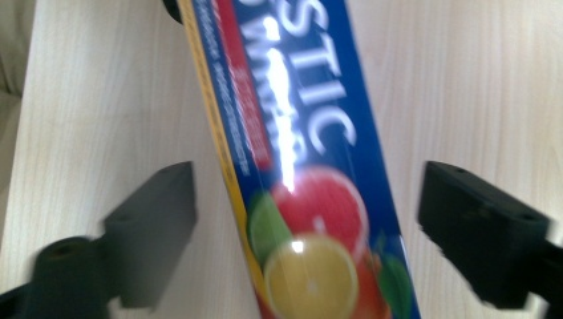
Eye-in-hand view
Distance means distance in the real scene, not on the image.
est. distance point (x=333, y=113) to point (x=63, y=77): 214 mm
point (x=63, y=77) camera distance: 204 mm
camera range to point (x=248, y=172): 82 mm
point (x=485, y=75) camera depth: 241 mm
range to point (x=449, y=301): 226 mm
